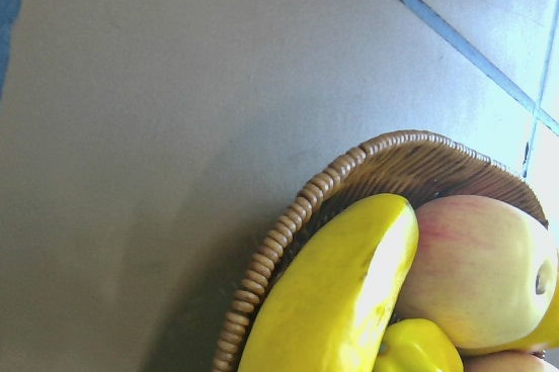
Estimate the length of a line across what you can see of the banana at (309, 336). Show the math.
Real size ≈ 4.0 cm
Endpoints: (256, 319), (374, 358)
Size in the image = √((374 - 256)² + (358 - 319)²) = 124 px
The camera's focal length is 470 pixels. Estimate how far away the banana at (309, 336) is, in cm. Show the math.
Depth = focal length · real size / size in the image = 470 · 4.0 / 124 = 15.2 cm
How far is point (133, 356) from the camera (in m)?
0.186
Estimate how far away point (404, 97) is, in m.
0.276
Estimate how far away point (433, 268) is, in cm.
23.0
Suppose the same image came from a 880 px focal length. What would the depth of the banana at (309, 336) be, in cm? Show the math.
Depth = focal length · real size / size in the image = 880 · 4.0 / 124 = 28.4 cm
